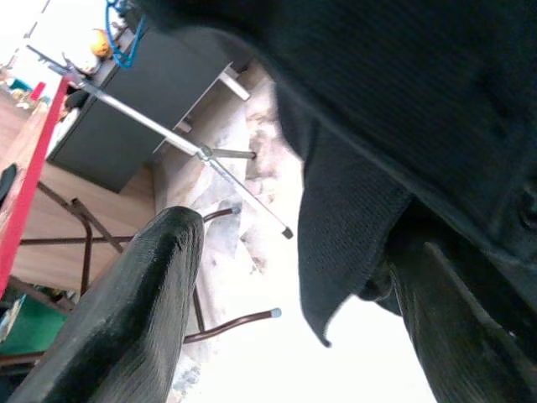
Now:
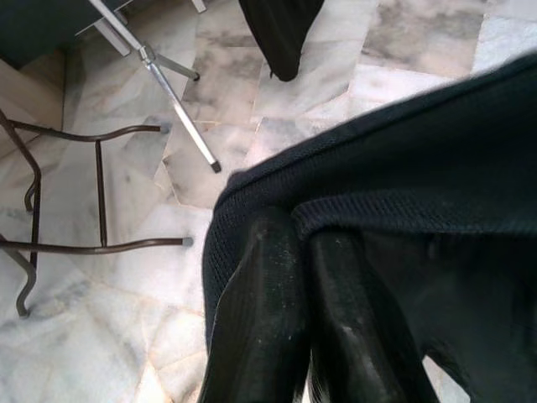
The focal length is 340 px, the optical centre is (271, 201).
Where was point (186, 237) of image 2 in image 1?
[274, 308]
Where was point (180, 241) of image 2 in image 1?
[269, 313]
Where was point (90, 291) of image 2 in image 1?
[200, 376]
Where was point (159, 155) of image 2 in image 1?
[235, 235]
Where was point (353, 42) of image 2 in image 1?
hidden
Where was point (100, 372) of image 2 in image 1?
out of view
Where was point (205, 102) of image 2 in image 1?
[266, 175]
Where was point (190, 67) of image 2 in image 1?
[247, 149]
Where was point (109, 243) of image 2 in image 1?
[207, 328]
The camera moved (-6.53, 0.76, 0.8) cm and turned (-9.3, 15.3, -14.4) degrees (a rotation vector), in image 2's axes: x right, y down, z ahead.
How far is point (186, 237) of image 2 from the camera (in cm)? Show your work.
In image 1: (274, 308)
Lens distortion: small
Without the rotation = (274, 308) rotated by (9.3, -15.3, 14.4) degrees = (163, 239)
Shift in x = 163 − 186 = -23 px
Pixels from centre = 163 − 271 = -108 px
Depth = (focal length × move right − pixels from centre × move ahead) / shift = (340 × (-6.53) − (-108) × 0.8) / (-23) = (-2220.2 − (-86.4)) / (-23) = -2133.8 / (-23) = 92.8 cm
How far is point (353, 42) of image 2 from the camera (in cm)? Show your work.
In image 1: hidden, so can't triangulate
Depth ≈ 101.8 cm
